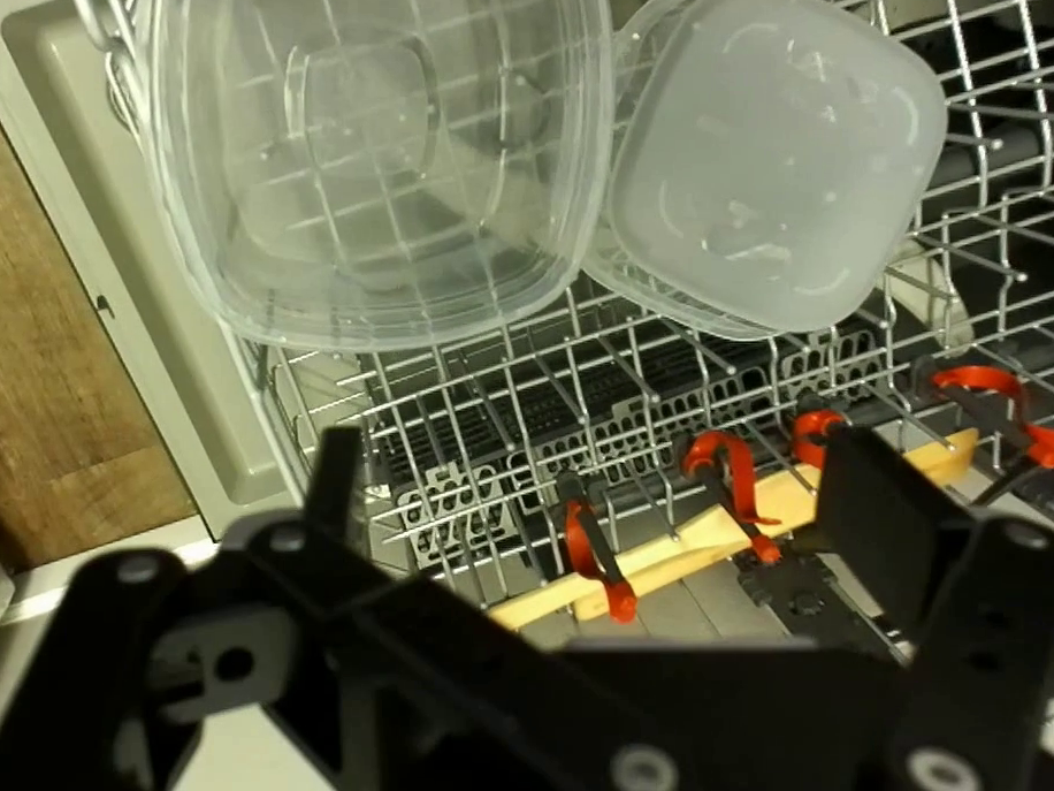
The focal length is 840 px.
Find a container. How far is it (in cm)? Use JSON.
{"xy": [381, 96], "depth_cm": 42.3}
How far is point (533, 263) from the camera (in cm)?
37.5
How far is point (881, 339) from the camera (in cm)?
57.0
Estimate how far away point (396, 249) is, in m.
0.440
